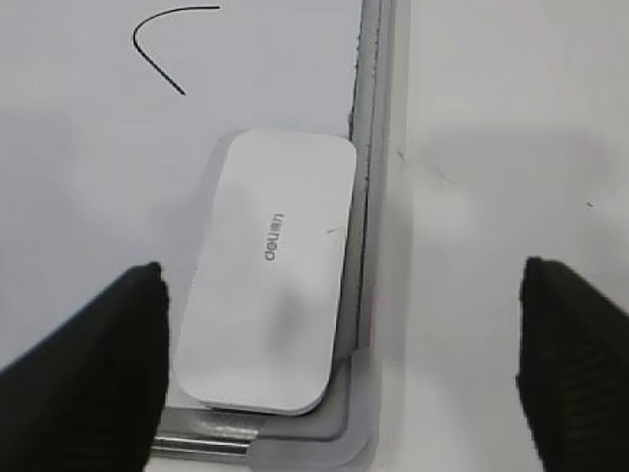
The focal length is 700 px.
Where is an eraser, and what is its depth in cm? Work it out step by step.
Pixel: (269, 267)
Endpoints: (198, 260), (340, 279)
Apparent span = sqrt((340 - 198)^2 + (279 - 260)^2) = 143 px
Actual span: about 6.0 cm
Distance = focal length * actual span / apparent span = 700 * 6.0 / 143 = 29.4 cm
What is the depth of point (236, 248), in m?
0.296
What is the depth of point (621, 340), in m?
0.089
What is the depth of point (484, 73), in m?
0.410
